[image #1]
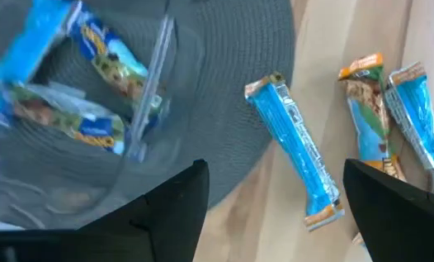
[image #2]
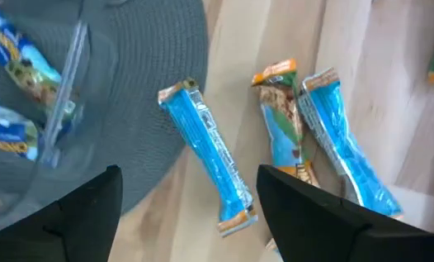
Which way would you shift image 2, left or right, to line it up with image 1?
Right.
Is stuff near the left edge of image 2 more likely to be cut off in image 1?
No.
